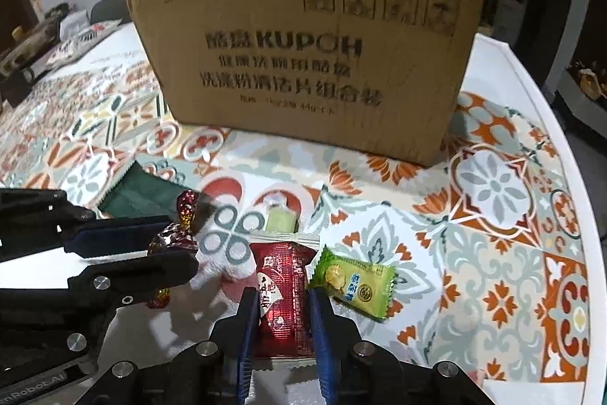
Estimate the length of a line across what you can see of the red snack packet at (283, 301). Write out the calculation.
Real size ≈ 4.9 cm
Edges: (282, 241), (285, 357)
Size in pixels = √((285 − 282)² + (357 − 241)²) = 116 px
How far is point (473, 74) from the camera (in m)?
0.275
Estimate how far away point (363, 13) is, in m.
0.114
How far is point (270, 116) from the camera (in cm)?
20.7
